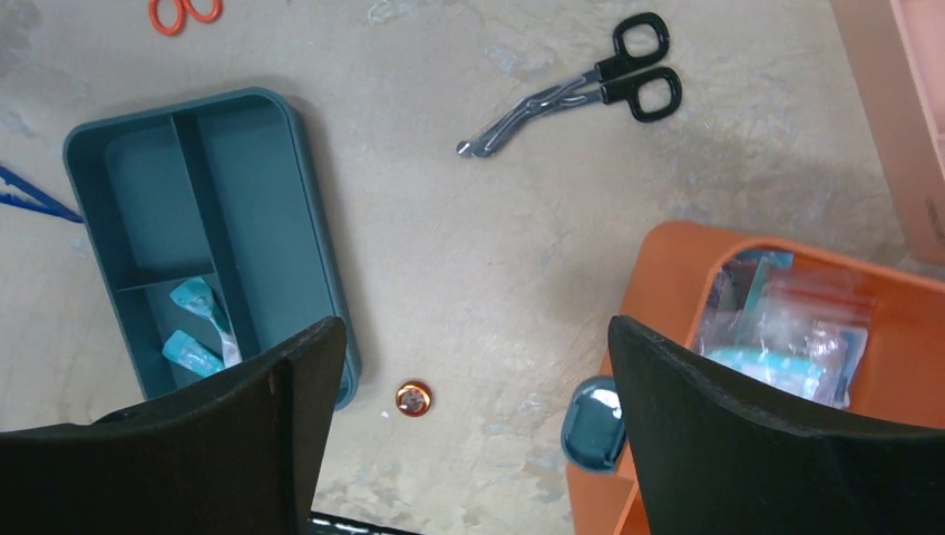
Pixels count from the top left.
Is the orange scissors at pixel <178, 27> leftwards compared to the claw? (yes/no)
Yes.
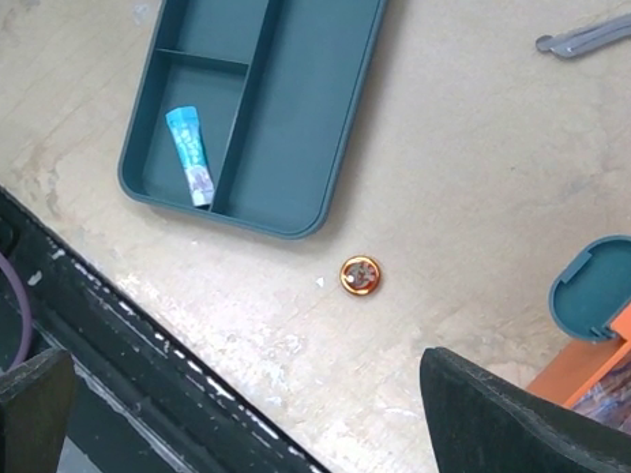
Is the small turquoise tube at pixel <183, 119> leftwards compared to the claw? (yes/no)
Yes.
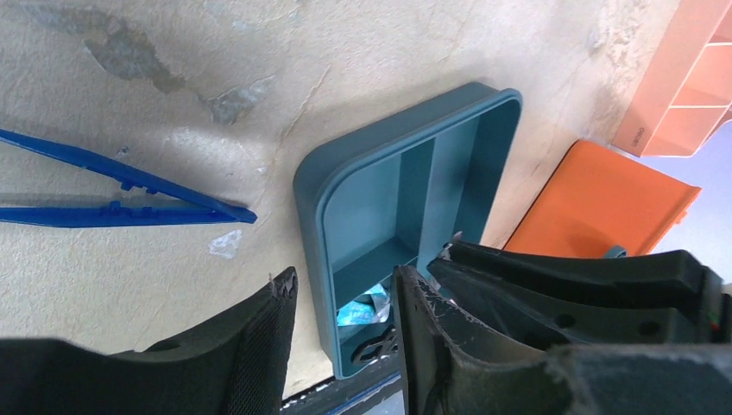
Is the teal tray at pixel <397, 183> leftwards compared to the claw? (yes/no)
No.
